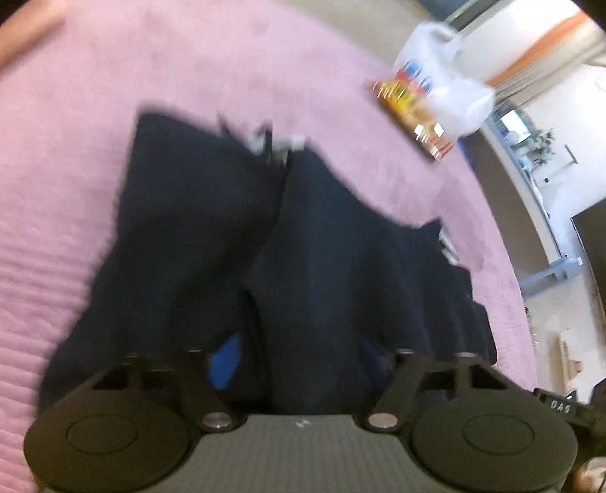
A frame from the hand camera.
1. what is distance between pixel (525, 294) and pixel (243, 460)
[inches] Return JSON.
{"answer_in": 83.0}
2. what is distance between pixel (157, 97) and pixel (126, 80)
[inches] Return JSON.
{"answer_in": 2.1}
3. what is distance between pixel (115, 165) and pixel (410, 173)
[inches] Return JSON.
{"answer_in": 19.2}
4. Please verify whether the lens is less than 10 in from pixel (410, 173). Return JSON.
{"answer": false}
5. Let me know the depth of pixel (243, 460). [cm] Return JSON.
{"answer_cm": 4.6}
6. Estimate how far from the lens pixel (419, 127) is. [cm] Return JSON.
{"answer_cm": 56.2}
